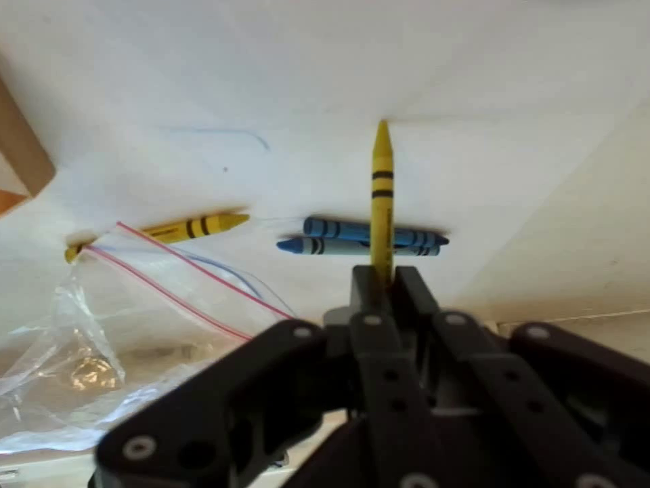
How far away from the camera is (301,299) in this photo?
1.062 ft

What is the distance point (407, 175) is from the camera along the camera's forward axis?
21.5 centimetres

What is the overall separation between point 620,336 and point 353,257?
13.01 inches

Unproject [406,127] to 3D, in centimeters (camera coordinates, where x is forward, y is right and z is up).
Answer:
(18.6, 3.0, 4.3)

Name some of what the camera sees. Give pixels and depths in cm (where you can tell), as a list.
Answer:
- paper (486, 183): 23.3 cm
- yellow crayon (382, 183): 16.4 cm
- clear plastic bag (79, 365)

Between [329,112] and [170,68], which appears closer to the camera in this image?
[170,68]

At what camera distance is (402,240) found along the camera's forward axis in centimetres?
25.6

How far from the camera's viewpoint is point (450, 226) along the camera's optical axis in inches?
10.47

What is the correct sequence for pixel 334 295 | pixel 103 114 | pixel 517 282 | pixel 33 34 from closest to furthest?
pixel 33 34 < pixel 103 114 < pixel 334 295 < pixel 517 282

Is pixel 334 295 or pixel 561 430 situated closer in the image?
pixel 561 430

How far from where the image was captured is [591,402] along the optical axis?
11.1 cm

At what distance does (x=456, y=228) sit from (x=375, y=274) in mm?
124

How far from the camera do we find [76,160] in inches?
6.68

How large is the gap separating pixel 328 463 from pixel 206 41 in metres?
0.111

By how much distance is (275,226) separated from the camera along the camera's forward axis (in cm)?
23.6

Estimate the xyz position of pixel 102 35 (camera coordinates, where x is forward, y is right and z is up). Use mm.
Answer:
(128, -59, 55)

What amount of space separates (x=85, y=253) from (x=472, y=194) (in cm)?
18.2

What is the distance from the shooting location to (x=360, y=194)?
0.730 ft
